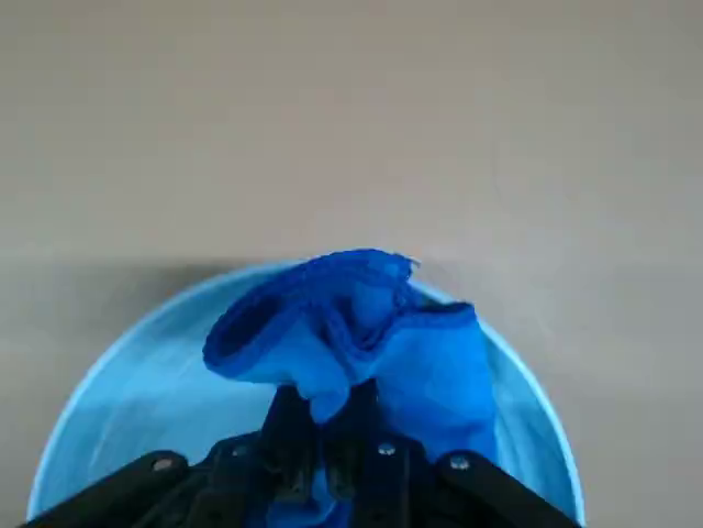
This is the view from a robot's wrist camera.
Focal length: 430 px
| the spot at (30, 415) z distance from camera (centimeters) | 17.1 |
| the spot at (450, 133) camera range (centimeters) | 18.3 |
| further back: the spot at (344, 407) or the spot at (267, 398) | spot at (267, 398) |
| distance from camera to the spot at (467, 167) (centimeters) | 18.3 |
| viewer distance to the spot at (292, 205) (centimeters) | 17.9 |
